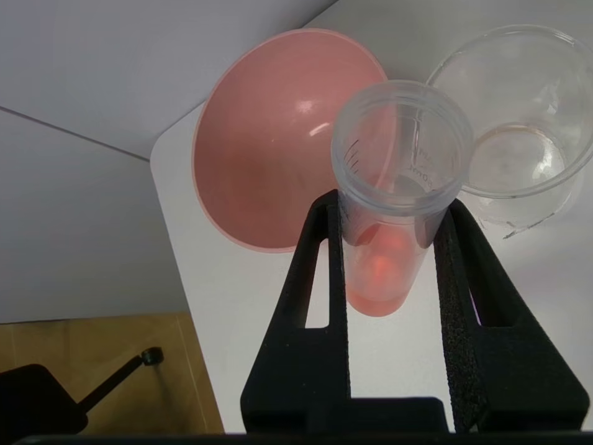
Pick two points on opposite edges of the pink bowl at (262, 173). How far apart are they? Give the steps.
Real size ≈ 14.8 cm
Edge pixels: (228, 237), (324, 29)
Size in pixels = √((324 − 228)² + (237 − 29)²) = 229 px
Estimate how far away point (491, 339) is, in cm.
7.5
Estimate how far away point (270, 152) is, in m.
0.324
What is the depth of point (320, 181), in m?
0.321
